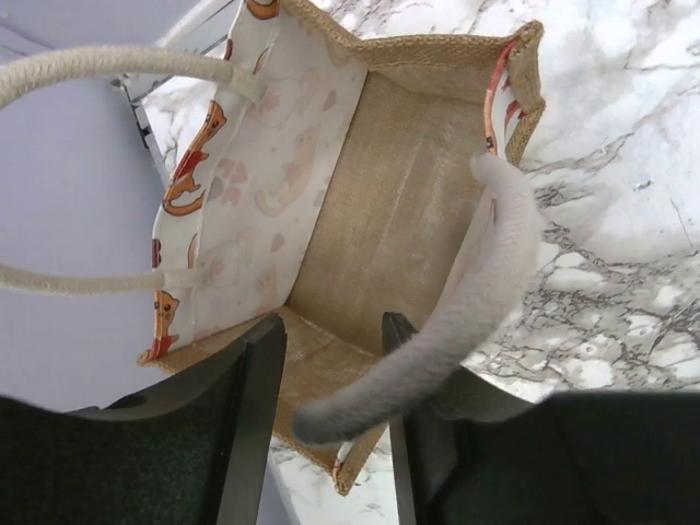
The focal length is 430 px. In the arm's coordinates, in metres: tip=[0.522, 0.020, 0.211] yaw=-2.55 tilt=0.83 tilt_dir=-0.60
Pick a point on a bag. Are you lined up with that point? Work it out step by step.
Bag: at (324, 199)
Where the gripper would land if it went straight down: (435, 266)
Gap right in the image ≈ -0.091 m
Gap up in the image ≈ 0.051 m
Image right, in the arm's axes = (cos(yaw), sin(yaw)) = (cos(-2.55), sin(-2.55)) = (-0.830, -0.558)
Image up, in the arm's axes = (-sin(yaw), cos(yaw)) = (0.558, -0.830)
Move = gap right * image right + gap up * image up = -0.091 * (-0.830, -0.558) + 0.051 * (0.558, -0.830) = (0.104, 0.008) m
Goal = tip + move = (0.522, 0.020) + (0.104, 0.008) = (0.626, 0.028) m
Length of the move = sqrt(0.104^2 + 0.008^2) = 0.104 m
Lined up (within 0.02 m)? 0.104 >= 0.02, so no
